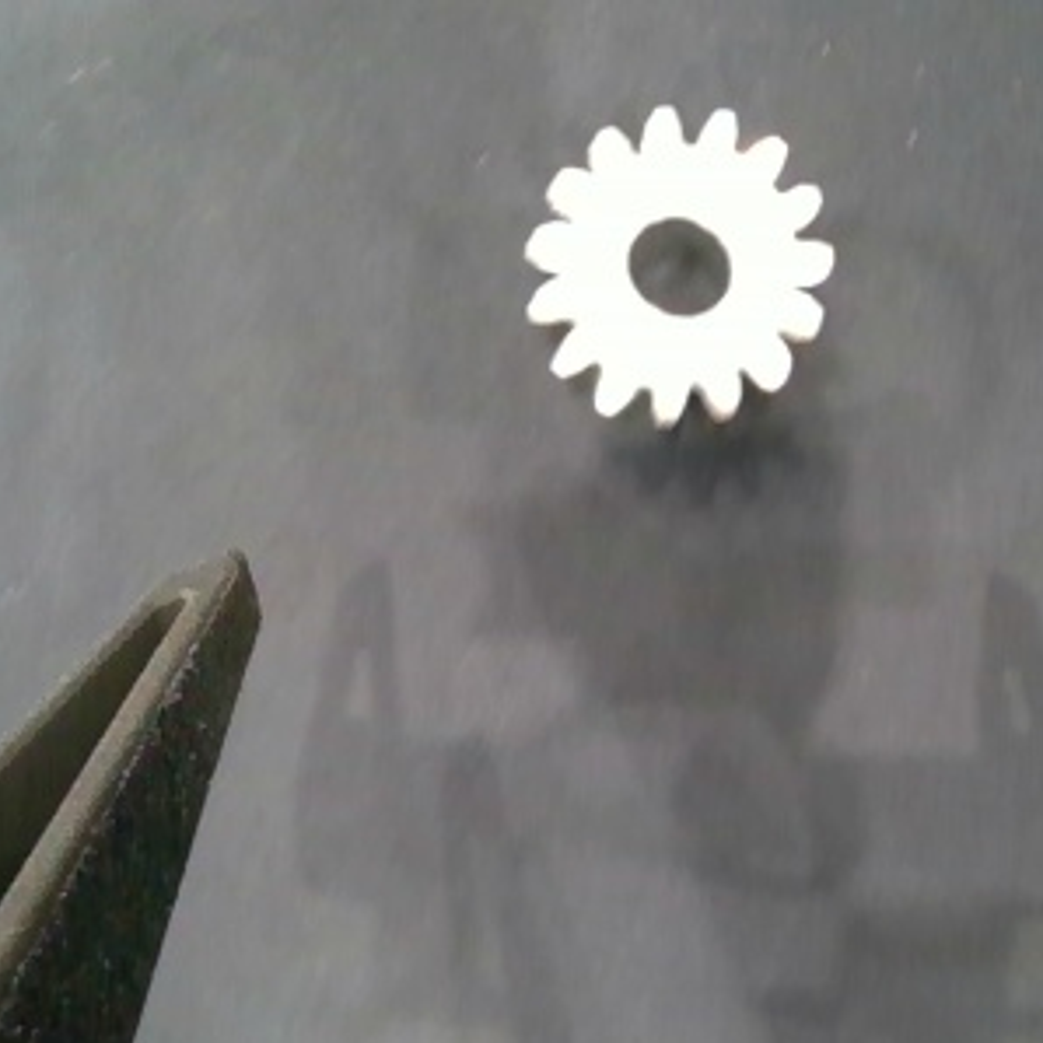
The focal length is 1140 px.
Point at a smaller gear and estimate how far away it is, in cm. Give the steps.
Pixel: (677, 260)
Opposite edges: (670, 110), (687, 400)
Size in pixels = sqrt((687 - 670)**2 + (400 - 110)**2) = 290 px
Actual size ~ 4.0 cm
Distance = focal length * actual size / size in pixels = 1140 * 4.0 / 290 = 15.7 cm
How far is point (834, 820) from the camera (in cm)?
19.4
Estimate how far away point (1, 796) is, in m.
0.088
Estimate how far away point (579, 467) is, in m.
0.187
